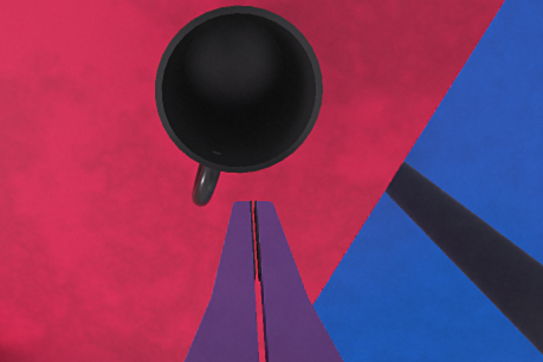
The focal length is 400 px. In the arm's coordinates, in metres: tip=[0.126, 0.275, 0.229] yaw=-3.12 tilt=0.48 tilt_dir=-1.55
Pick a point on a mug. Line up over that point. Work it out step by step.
Mug: at (237, 92)
Going straight down, the gripper lands at: (239, 116)
Error right in the image ≈ -0.002 m
Error up in the image ≈ 0.017 m
Image right, in the arm's axes = (cos(yaw), sin(yaw)) = (cos(-3.12), sin(-3.12)) = (-1.000, -0.022)
Image up, in the arm's axes = (-sin(yaw), cos(yaw)) = (0.022, -1.000)
Move = error right * image right + error up * image up = -0.002 * (-1.000, -0.022) + 0.017 * (0.022, -1.000) = (0.002, -0.017) m
New position = tip + move = (0.126, 0.275) + (0.002, -0.017) = (0.128, 0.258) m
Distance to move = sqrt(0.002^2 + (-0.017)^2) = 0.017 m
Lined up before the move (within 0.02 m)? 0.017 < 0.02, so yes
